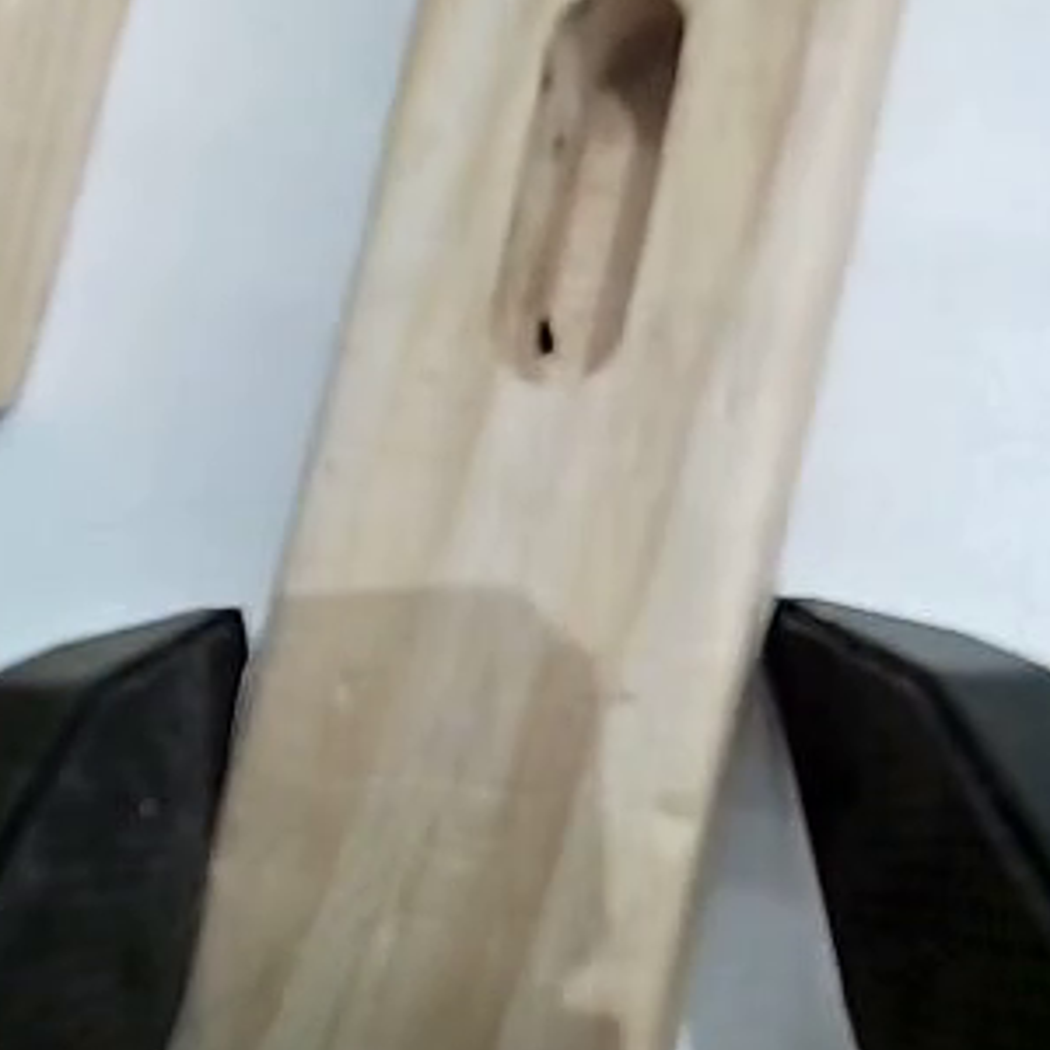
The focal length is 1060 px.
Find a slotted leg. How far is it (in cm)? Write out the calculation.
Pixel: (558, 512)
Opposite edges: (301, 494), (767, 603)
Span in pixels = √((767 - 301)² + (603 - 494)²) = 479 px
Real span ≈ 4.0 cm
Depth = focal length · real span / span in pixels = 1060 · 4.0 / 479 = 8.9 cm
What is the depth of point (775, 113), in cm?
8.5
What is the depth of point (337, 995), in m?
0.086
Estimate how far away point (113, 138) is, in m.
0.116
